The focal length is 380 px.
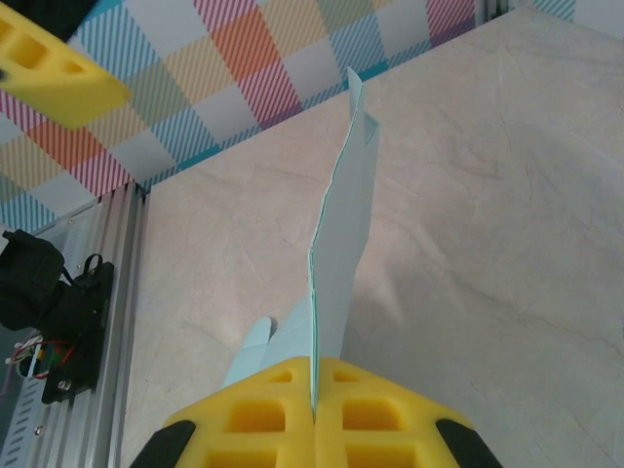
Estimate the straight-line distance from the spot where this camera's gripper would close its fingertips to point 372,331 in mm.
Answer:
276

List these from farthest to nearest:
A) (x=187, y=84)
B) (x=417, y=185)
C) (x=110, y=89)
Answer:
(x=187, y=84) → (x=417, y=185) → (x=110, y=89)

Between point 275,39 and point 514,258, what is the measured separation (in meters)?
0.503

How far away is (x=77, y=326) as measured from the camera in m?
0.470

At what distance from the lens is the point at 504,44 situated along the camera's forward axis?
1.866 ft

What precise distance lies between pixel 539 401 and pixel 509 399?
2.0 centimetres

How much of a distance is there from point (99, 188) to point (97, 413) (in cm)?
45.7

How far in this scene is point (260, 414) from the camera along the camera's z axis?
0.071m

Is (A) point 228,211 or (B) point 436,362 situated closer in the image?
(B) point 436,362

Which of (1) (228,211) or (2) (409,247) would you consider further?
(1) (228,211)

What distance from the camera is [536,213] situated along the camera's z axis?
37.1 centimetres

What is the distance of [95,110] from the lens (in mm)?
148

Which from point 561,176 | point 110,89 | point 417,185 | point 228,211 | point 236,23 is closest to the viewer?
point 110,89

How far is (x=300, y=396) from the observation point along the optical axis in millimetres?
71

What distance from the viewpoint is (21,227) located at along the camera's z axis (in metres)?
0.739

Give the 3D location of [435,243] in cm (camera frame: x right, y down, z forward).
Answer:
(13.1, 0.8, 39.3)

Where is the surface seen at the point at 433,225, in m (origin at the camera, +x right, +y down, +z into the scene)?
(0.134, -0.010, 0.408)

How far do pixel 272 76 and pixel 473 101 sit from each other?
0.338 metres

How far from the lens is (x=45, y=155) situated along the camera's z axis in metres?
0.659

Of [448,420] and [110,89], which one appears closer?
[448,420]

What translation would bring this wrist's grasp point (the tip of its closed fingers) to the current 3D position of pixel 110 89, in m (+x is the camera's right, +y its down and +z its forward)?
(-0.074, -0.089, 0.048)

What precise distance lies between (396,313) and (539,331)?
0.117 metres

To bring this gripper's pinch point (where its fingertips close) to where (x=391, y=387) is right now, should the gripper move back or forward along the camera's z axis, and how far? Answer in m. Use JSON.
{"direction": "back", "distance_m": 0.019}

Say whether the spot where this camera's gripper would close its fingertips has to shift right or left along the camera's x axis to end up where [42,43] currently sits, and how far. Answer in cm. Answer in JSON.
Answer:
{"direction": "left", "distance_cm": 9.5}

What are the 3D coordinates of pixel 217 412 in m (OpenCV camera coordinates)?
(-0.016, 0.031, 0.066)

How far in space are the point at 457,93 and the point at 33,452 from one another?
679mm

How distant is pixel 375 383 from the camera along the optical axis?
76mm
